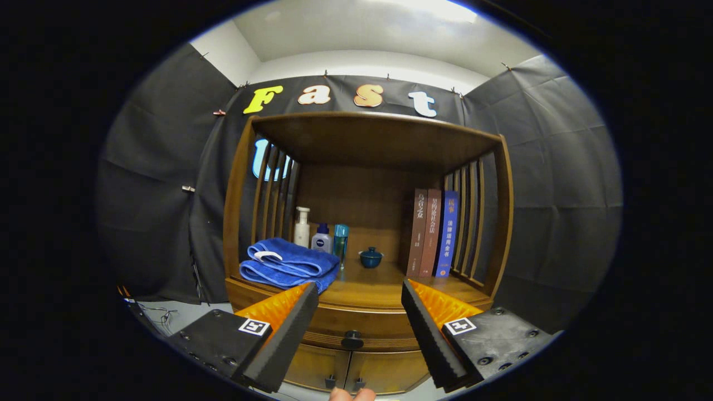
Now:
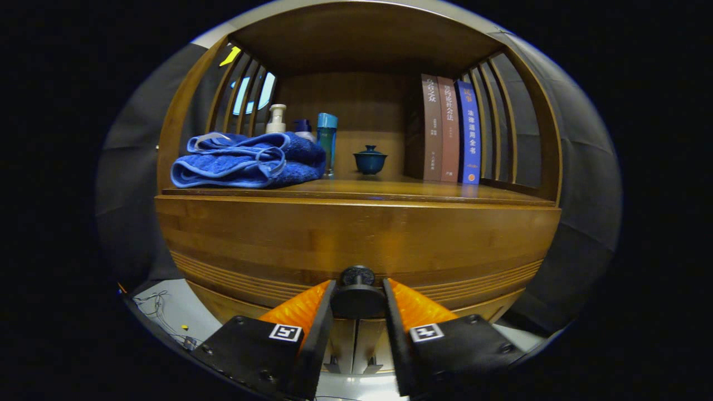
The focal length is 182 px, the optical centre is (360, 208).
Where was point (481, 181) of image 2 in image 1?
[450, 273]
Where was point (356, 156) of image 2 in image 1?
[360, 256]
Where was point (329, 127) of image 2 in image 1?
[342, 236]
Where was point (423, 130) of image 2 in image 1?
[410, 239]
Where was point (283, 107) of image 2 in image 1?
[307, 210]
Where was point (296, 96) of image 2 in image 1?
[315, 187]
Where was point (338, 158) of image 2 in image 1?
[348, 246]
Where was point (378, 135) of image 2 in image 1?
[380, 230]
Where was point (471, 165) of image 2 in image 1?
[443, 265]
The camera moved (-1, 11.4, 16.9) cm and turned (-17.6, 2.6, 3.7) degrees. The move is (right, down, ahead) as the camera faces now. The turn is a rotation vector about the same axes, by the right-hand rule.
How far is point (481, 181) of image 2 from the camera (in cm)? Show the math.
In image 1: (450, 273)
Lens distortion: too large to triangulate
Estimated depth ~ 31.4 cm
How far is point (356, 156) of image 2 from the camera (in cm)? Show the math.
In image 1: (360, 256)
Lens distortion: too large to triangulate
Estimated depth ~ 36.0 cm
